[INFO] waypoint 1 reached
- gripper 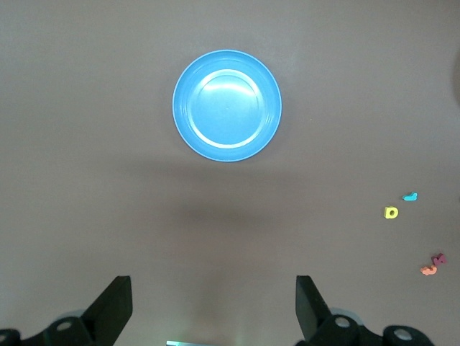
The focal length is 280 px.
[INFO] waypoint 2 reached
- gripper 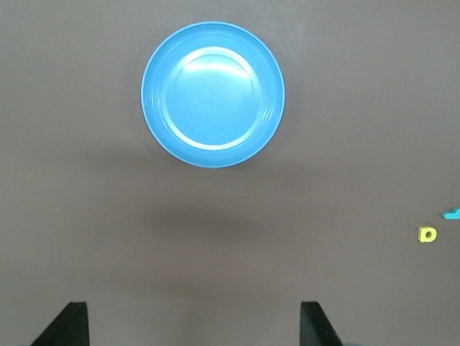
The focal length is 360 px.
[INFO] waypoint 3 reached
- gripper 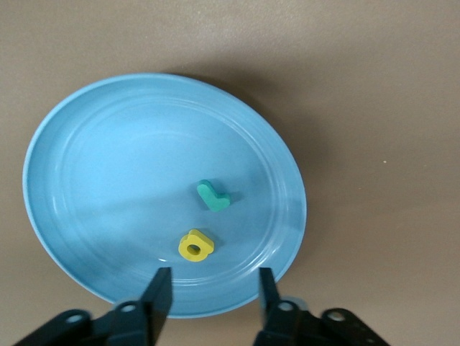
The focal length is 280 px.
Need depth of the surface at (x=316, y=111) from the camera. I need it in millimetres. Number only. 186
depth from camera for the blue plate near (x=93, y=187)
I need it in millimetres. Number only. 209
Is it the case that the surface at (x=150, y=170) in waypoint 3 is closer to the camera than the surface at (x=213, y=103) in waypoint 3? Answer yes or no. No
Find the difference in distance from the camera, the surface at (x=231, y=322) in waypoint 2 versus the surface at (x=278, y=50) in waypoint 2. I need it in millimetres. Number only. 98
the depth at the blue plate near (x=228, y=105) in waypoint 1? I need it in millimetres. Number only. 522
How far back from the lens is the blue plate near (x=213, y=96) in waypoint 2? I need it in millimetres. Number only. 513
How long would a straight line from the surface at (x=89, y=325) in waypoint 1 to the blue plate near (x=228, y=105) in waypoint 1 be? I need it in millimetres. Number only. 455
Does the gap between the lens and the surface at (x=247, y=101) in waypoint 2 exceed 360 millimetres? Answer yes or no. Yes
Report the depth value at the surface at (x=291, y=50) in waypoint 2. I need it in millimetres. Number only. 507
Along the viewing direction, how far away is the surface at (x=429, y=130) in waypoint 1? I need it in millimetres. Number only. 539
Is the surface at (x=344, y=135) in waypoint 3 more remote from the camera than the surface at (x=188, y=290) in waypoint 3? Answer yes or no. No
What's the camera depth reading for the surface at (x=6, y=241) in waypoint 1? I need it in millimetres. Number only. 586
